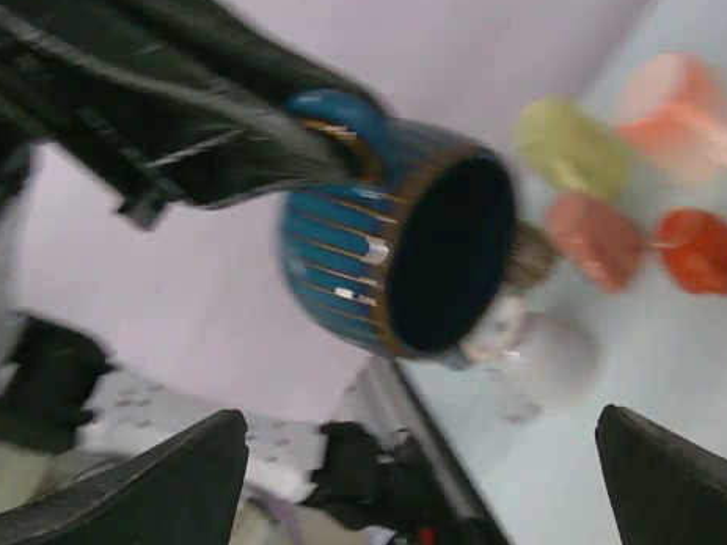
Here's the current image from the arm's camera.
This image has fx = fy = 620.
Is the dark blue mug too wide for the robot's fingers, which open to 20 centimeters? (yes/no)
No
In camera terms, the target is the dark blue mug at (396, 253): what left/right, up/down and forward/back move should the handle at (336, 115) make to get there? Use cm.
Right by 1.6 centimeters; down by 3.8 centimeters; forward by 1.2 centimeters
